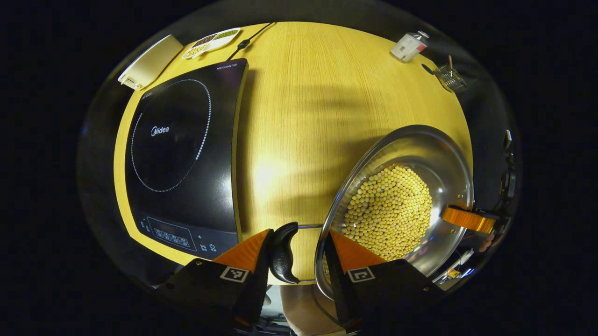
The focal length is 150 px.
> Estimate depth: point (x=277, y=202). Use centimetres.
I'd estimate 18.0 centimeters.
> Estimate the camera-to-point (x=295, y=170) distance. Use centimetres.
Point (x=295, y=170) sits about 17.9 centimeters away.
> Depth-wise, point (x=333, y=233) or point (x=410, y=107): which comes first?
I'd say point (x=333, y=233).
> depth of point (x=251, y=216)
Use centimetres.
18.0 centimeters, roughly.
